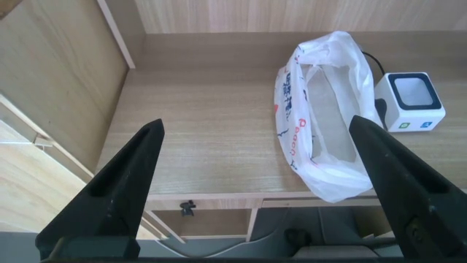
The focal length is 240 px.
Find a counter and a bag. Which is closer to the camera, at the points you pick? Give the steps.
Counter: pixel (204, 125), depth ≈ 51.2 cm
Bag: pixel (287, 109), depth ≈ 45.1 cm
Depths: 45.1 < 51.2
Closer: bag
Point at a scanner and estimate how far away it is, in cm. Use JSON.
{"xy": [408, 98], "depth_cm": 48.1}
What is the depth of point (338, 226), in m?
1.082
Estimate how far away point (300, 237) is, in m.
1.057
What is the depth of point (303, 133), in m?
0.388
